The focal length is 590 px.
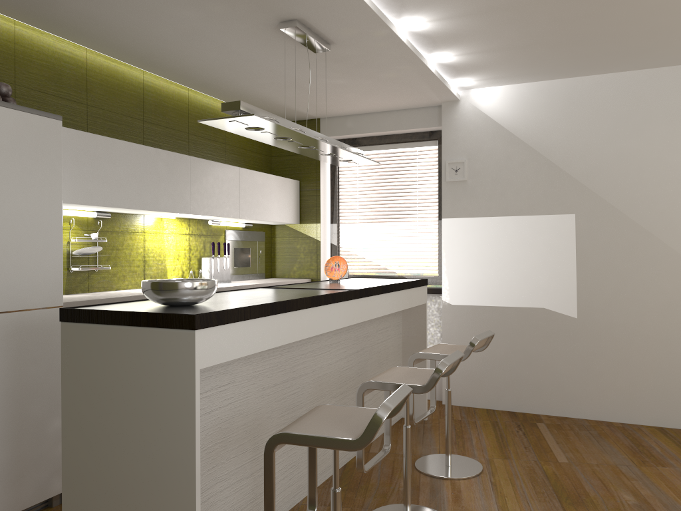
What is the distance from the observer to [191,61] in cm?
406

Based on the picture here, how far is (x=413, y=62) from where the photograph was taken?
4.10 metres

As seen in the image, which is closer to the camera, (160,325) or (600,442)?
(160,325)

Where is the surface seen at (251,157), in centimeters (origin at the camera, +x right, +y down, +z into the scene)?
(-86, -95, 570)

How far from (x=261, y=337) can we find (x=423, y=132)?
142 inches

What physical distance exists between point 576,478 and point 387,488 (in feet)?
3.74

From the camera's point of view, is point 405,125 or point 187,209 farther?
point 405,125

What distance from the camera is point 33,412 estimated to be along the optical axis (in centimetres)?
300

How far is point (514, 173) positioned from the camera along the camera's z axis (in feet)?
16.3

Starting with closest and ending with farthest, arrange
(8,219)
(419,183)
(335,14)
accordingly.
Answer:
(8,219)
(335,14)
(419,183)

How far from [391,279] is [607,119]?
2122 millimetres

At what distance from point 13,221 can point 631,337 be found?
170 inches

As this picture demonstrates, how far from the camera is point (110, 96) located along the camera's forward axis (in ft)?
13.4

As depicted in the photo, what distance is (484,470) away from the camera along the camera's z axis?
365 centimetres

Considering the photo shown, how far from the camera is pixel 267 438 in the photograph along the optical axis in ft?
9.47

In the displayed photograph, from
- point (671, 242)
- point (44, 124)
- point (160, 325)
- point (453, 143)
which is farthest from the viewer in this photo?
point (453, 143)

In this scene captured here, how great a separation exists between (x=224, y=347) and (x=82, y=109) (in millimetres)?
2446

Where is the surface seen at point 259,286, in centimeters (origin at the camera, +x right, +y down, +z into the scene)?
(-69, 26, 497)

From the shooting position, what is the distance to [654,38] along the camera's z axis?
3.89 meters

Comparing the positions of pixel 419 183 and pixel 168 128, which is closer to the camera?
pixel 168 128

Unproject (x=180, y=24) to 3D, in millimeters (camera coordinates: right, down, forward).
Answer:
(-922, -1332, 3400)

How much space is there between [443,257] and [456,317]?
0.53 metres

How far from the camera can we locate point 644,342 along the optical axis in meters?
4.57
